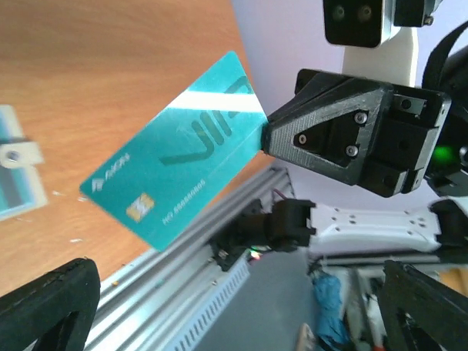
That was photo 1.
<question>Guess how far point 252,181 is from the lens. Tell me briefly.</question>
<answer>Roughly 0.691 meters from the viewpoint.</answer>
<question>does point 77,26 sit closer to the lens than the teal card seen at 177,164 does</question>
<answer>Nope.</answer>
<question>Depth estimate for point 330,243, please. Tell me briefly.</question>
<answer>Roughly 0.848 meters.</answer>
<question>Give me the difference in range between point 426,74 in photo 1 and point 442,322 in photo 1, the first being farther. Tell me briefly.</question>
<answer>About 0.162 meters.</answer>
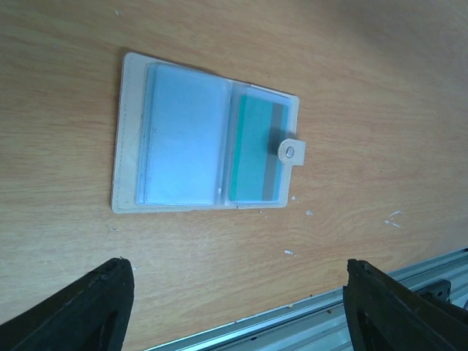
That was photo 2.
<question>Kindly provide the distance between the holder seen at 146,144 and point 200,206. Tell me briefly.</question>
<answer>About 0.062 meters.</answer>
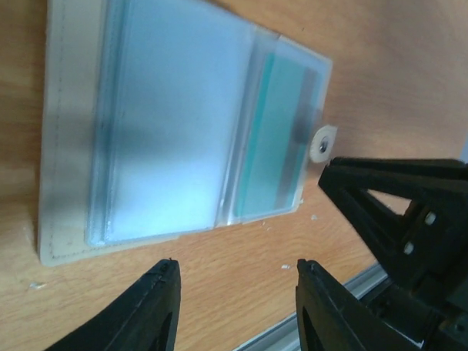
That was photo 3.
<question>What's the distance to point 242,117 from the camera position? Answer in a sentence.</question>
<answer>I'd estimate 0.143 meters.</answer>
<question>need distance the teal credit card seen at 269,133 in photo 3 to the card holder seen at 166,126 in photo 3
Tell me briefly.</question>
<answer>Straight line: 0.063 meters.</answer>
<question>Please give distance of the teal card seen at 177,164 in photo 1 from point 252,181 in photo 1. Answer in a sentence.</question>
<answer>They're about 0.566 meters apart.</answer>
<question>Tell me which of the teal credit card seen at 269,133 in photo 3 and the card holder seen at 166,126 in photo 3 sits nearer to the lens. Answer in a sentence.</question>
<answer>Pretty sure it's the card holder.</answer>
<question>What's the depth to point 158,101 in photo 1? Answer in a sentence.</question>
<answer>I'd say 0.469 meters.</answer>
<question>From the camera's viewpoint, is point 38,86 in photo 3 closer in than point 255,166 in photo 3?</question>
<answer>Yep.</answer>
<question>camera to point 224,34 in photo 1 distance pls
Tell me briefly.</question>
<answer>Depth: 0.687 meters.</answer>
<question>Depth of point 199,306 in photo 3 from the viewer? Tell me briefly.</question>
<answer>Around 0.179 meters.</answer>
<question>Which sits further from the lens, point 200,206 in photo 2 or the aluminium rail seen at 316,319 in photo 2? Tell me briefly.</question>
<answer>The aluminium rail seen at 316,319 in photo 2, I'd say.</answer>
